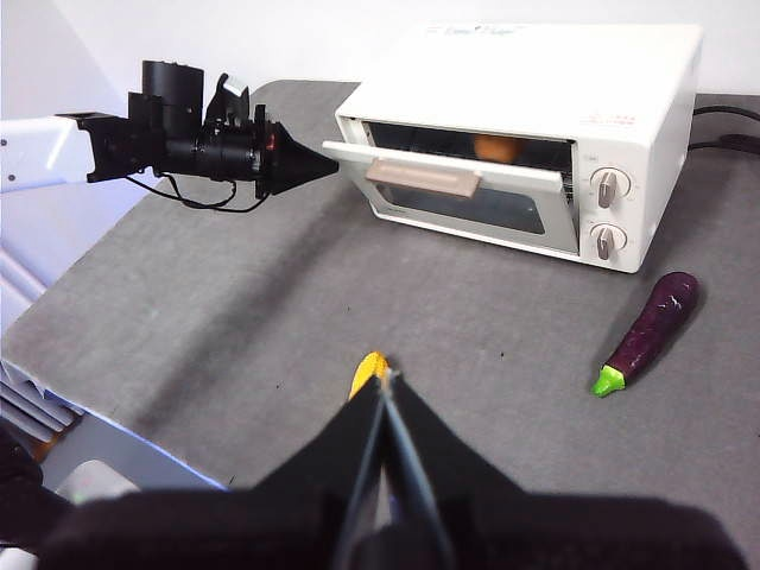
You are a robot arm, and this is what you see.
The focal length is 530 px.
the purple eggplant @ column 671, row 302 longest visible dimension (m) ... 0.15
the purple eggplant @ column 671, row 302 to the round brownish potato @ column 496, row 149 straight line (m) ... 0.24
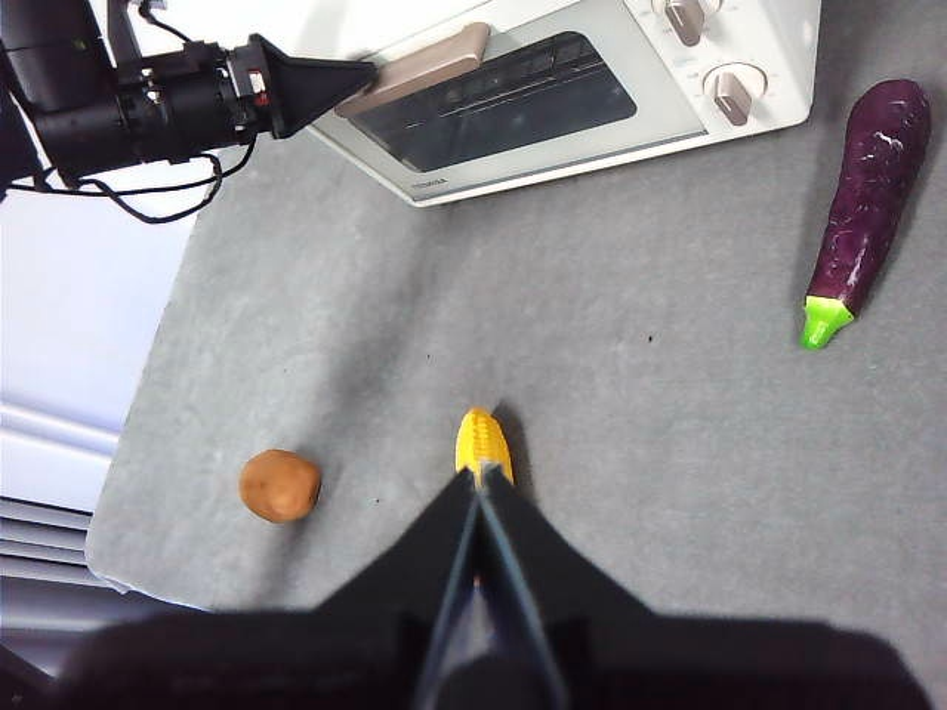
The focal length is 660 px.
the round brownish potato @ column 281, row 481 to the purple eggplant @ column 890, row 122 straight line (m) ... 0.53
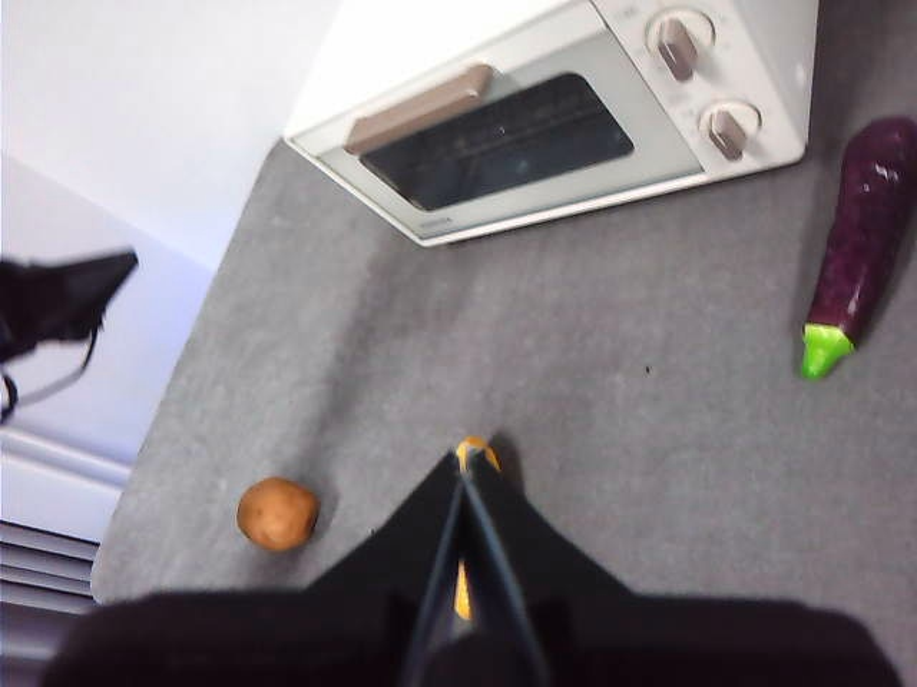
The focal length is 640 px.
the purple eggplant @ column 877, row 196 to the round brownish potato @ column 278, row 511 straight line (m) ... 0.51
